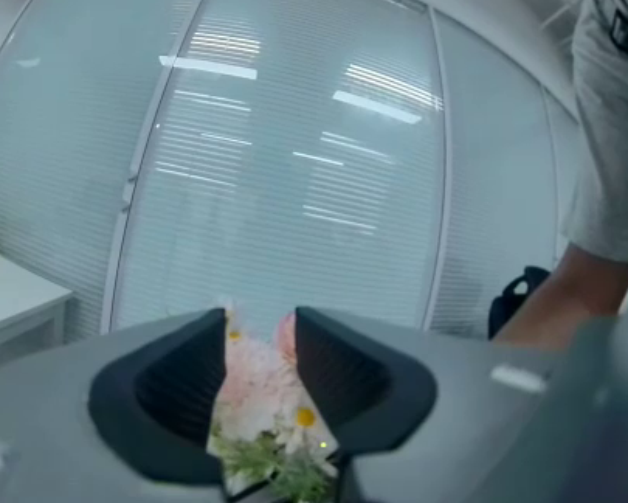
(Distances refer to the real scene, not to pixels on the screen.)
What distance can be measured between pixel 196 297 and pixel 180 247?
16.6cm

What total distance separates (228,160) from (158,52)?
1.677 ft

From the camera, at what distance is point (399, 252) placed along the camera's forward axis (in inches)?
34.55

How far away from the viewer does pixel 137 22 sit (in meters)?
0.444

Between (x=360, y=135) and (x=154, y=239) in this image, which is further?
(x=360, y=135)

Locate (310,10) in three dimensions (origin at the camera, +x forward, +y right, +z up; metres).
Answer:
(0.669, 0.057, 0.983)

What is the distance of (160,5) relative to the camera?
460 millimetres

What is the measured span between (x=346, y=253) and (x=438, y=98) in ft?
2.611

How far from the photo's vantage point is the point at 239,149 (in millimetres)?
660

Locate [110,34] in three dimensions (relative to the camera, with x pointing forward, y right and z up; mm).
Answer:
(415, -735, 809)

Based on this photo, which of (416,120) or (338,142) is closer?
(338,142)

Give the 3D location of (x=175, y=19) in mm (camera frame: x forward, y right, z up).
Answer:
(497, -475, 870)

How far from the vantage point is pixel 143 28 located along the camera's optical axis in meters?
0.460

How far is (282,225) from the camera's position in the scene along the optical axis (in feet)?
2.406

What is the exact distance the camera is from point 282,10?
633 millimetres

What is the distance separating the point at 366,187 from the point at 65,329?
116.9cm

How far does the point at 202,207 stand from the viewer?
64.7 centimetres

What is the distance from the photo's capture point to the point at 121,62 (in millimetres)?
462

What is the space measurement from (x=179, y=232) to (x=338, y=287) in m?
0.552

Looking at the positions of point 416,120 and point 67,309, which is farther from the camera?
point 416,120

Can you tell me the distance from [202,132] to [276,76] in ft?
1.112
